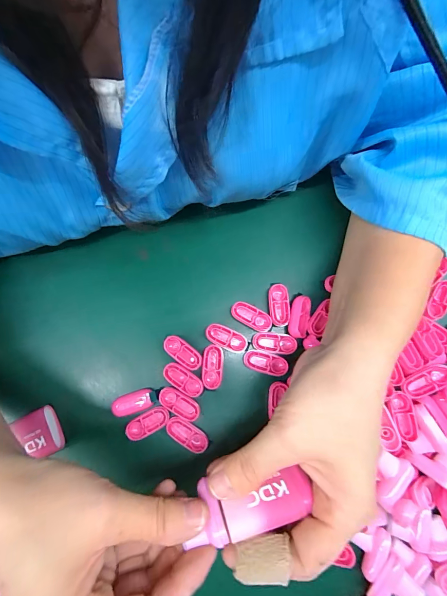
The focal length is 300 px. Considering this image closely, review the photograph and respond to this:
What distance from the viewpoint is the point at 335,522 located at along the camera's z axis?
0.472 feet

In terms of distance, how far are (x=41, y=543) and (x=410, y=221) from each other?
250 mm

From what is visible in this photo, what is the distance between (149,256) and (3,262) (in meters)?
0.121

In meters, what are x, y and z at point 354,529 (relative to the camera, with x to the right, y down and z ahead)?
(0.060, 0.108, 0.143)

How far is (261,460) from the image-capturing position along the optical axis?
15.4cm

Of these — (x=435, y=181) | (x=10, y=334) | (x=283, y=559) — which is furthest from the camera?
(x=10, y=334)

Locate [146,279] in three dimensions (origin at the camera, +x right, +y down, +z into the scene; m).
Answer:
(-0.069, -0.016, 0.260)

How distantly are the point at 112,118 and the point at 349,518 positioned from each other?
0.808 ft

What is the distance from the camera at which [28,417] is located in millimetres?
215

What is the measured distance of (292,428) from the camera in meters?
0.149

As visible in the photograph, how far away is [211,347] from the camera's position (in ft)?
0.791

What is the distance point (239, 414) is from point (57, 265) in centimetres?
21.0

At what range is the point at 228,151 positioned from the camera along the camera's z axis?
191 mm

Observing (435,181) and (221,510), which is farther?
(435,181)

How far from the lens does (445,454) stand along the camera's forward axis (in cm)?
21.6

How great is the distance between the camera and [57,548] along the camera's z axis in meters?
0.124

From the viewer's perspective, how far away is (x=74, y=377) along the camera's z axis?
0.244m

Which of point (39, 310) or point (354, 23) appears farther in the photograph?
point (39, 310)

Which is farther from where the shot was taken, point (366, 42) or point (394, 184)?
point (394, 184)

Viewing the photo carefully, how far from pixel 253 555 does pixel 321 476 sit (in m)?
0.051

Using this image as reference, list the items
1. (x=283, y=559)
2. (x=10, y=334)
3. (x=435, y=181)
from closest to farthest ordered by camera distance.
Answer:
(x=283, y=559) < (x=435, y=181) < (x=10, y=334)

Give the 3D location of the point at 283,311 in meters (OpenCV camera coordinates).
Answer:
(0.047, 0.011, 0.248)

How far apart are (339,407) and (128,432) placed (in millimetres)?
157
